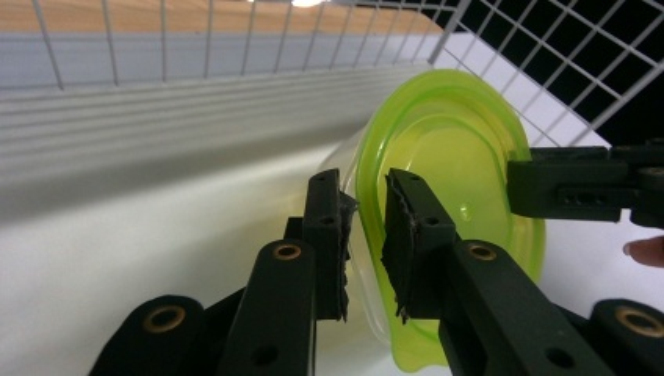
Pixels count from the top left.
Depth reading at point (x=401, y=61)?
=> 331 mm.
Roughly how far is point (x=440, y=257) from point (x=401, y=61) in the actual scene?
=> 294 mm.
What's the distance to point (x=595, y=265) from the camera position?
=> 255 mm.
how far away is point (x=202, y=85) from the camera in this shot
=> 217 mm.
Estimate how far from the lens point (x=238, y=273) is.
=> 150 mm.
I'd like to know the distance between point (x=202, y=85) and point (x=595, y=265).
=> 311 mm.
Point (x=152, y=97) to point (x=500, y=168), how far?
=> 190 mm.
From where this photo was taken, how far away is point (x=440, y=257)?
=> 76 mm.
